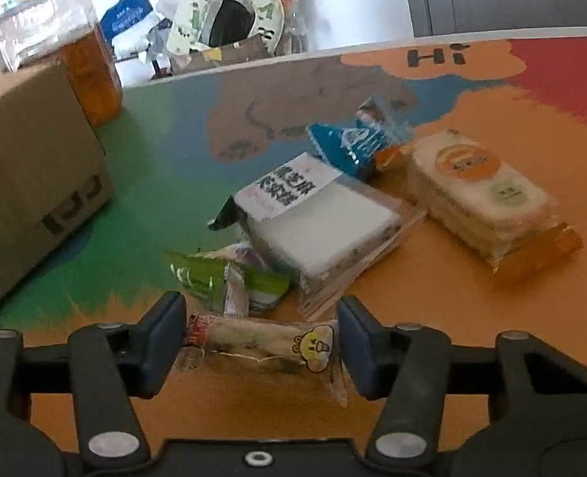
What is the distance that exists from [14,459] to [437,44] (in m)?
0.437

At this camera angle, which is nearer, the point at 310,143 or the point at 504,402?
the point at 504,402

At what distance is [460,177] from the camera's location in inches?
8.16

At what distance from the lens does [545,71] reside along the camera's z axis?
31.9cm

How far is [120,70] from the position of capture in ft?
6.719

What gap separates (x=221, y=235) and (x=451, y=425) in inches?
6.31

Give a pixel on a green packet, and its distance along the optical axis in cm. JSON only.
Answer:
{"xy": [226, 273], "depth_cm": 17.9}

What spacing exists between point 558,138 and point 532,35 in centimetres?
18.7

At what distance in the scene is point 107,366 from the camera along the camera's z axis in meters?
0.079

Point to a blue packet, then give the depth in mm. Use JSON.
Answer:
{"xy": [350, 142], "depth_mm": 244}

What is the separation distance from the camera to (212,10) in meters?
1.517

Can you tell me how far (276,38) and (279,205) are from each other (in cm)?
151.2

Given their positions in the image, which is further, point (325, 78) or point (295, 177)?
point (325, 78)

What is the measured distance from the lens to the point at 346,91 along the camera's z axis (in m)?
0.365

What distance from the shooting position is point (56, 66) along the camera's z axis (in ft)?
0.843

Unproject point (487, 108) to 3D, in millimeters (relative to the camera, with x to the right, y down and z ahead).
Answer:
(129, -82, 296)

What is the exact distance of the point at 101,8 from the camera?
6.355 ft

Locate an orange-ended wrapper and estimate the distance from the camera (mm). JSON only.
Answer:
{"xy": [485, 201], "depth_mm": 192}

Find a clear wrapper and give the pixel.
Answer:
(318, 224)

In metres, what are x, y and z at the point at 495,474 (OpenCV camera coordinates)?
(0.025, 0.030, 0.052)

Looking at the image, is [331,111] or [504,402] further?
[331,111]
